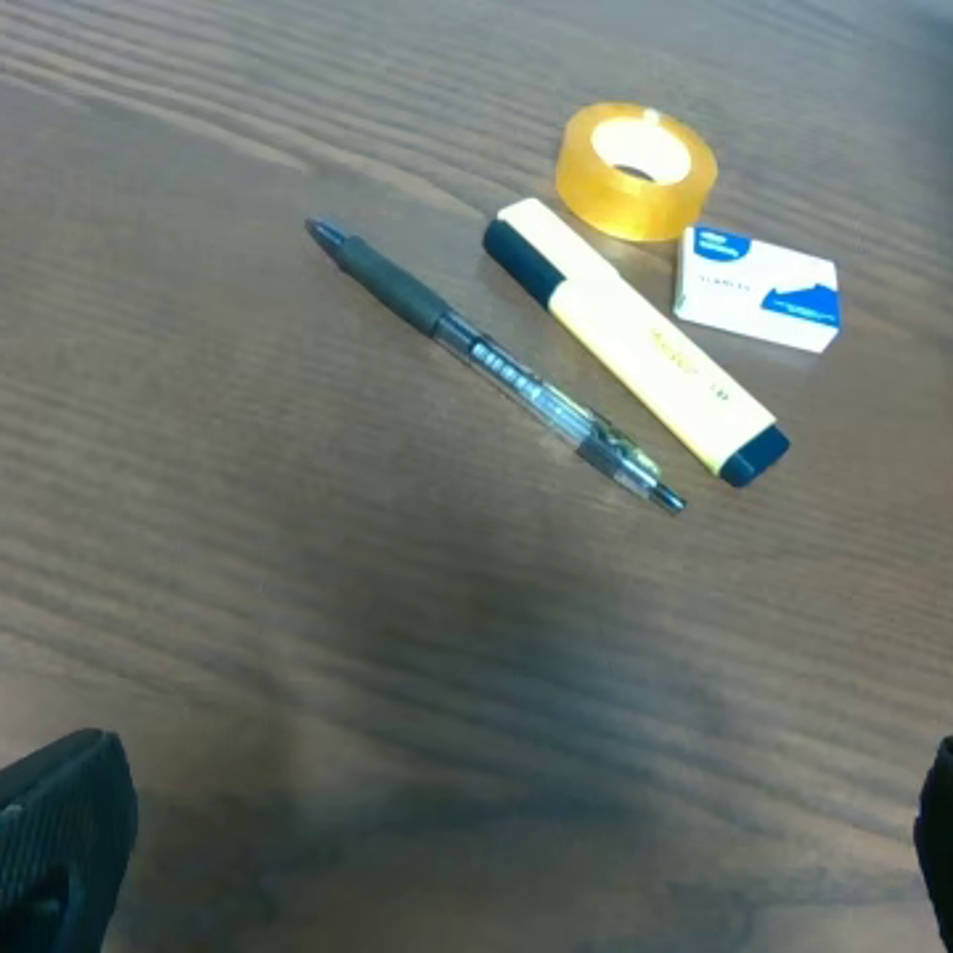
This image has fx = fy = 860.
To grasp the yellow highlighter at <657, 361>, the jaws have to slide right.
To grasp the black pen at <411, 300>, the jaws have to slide left.
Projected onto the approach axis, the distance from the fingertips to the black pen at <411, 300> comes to 0.181 meters.
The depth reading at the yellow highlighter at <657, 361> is 0.255 meters.
